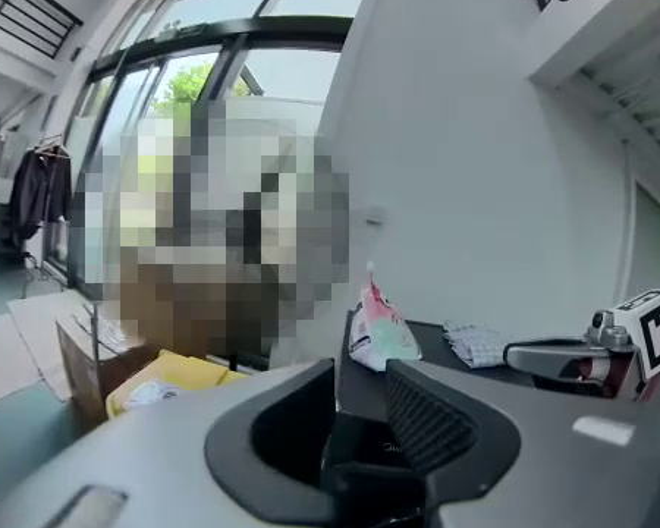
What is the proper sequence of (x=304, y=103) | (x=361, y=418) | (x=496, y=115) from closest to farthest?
(x=361, y=418)
(x=496, y=115)
(x=304, y=103)

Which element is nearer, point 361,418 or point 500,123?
point 361,418

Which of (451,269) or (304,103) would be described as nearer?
(451,269)

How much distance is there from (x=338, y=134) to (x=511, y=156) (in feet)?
2.940

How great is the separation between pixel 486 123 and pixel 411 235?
2.396 ft

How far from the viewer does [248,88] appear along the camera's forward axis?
4.184 feet

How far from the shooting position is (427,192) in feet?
3.015

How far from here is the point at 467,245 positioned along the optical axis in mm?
916

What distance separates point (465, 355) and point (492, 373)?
0.252 feet

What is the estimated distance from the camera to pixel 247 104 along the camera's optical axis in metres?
1.271

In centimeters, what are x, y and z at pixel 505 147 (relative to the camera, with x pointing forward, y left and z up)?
(83.8, -88.0, 60.4)

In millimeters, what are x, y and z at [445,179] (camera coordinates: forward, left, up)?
(902, -528, 396)

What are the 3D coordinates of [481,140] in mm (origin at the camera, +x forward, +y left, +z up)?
(854, -739, 624)

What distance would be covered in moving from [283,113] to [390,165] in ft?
2.699

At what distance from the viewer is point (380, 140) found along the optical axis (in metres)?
0.923

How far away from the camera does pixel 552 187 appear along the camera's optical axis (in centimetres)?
81.6

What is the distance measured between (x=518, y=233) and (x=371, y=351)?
1043 mm

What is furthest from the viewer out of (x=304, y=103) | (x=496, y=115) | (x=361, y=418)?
(x=304, y=103)

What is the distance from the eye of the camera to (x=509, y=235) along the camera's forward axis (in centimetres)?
88.2

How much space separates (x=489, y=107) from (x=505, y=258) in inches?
32.03

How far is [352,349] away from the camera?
16.75 inches

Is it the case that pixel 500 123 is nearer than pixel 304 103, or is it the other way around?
pixel 500 123

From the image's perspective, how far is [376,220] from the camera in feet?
3.140
